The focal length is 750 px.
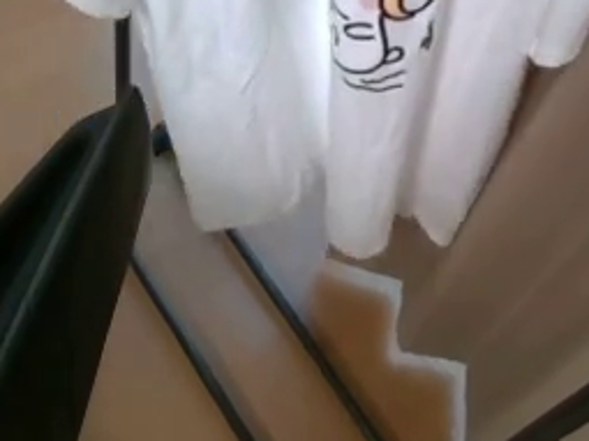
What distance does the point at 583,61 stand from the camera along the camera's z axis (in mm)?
629

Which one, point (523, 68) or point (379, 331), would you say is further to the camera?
point (379, 331)

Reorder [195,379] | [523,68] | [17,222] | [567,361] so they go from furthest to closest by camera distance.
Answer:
[195,379] > [567,361] > [523,68] > [17,222]

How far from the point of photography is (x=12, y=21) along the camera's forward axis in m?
1.41

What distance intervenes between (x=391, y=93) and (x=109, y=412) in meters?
0.70

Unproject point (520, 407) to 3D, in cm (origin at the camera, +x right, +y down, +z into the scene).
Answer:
(31.3, 25.6, 102.5)

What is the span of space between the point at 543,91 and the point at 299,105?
23.3 centimetres

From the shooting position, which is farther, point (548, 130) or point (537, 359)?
point (537, 359)

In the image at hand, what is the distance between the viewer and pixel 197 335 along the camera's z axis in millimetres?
1219

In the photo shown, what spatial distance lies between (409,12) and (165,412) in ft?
2.54

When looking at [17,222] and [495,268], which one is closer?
[17,222]

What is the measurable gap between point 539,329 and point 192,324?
1.794 ft

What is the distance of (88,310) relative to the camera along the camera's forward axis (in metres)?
0.13

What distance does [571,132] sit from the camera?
0.70 m

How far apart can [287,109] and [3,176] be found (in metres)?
0.72

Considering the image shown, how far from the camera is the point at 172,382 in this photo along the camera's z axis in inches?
46.49

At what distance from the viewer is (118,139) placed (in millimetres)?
140

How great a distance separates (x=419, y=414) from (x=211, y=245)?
1.439 ft

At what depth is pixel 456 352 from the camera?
3.908ft

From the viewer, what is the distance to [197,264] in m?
1.28

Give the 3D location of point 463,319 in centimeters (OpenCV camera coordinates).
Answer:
(25.0, 14.5, 109.5)

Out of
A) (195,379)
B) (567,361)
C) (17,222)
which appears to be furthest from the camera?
(195,379)

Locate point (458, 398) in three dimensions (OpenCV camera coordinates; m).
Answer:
(0.267, 0.285, 1.213)
